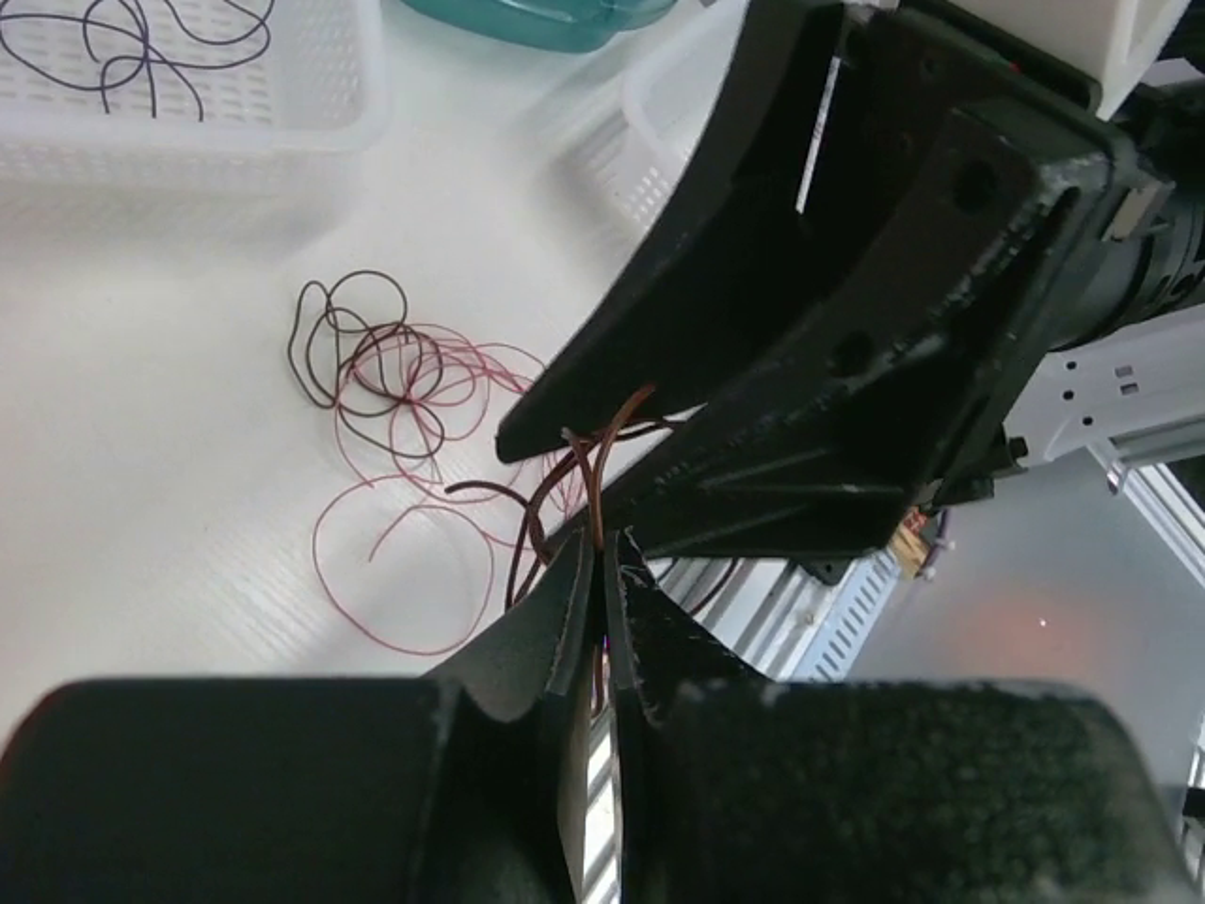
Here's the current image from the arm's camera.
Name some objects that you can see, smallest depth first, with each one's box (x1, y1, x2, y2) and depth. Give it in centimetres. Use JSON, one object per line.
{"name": "black wire", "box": [286, 269, 448, 461], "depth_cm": 44.6}
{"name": "white plastic basket", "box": [0, 0, 388, 228], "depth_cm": 45.1}
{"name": "red wire", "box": [335, 324, 533, 480], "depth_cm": 46.9}
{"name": "white plastic basket", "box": [612, 0, 746, 230], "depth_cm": 52.8}

